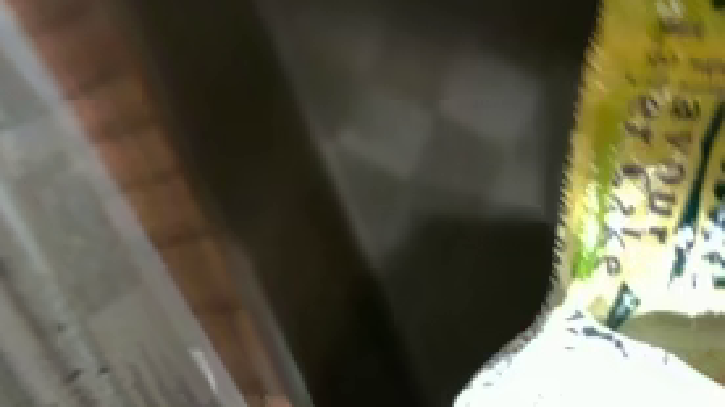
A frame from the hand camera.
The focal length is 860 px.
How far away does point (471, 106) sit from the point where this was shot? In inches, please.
About 5 in.
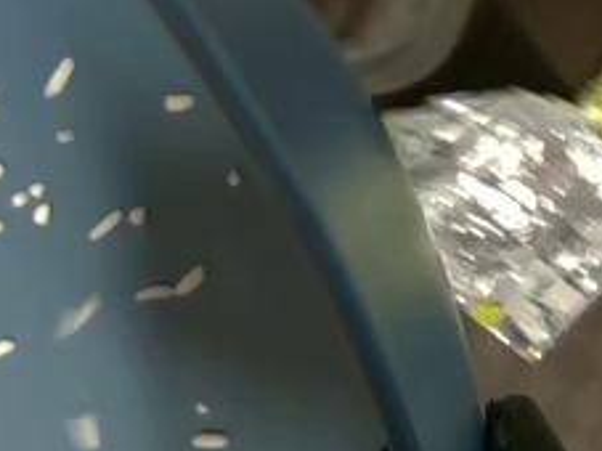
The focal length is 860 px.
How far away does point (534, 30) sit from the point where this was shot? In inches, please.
About 10 in.
